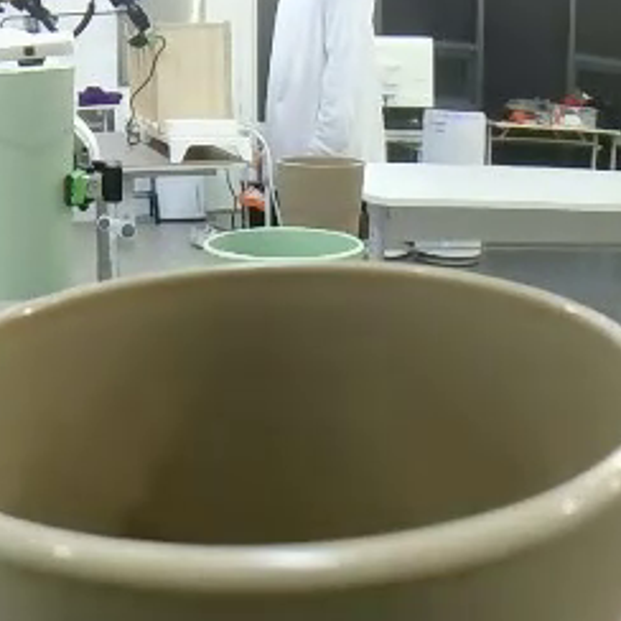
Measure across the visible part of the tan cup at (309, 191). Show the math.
Real size ≈ 8.1 cm
Opposite edges: (276, 189), (360, 196)
Size in pixels = √((360 − 276)² + (196 − 189)²) = 84 px
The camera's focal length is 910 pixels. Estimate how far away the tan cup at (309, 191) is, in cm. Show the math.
Depth = focal length × real size / size in pixels = 910 × 8.1 / 84 = 87.8 cm
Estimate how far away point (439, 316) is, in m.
0.111
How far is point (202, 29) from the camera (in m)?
2.256
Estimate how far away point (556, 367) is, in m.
0.098
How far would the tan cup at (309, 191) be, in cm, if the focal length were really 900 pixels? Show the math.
Depth = focal length × real size / size in pixels = 900 × 8.1 / 84 = 86.8 cm
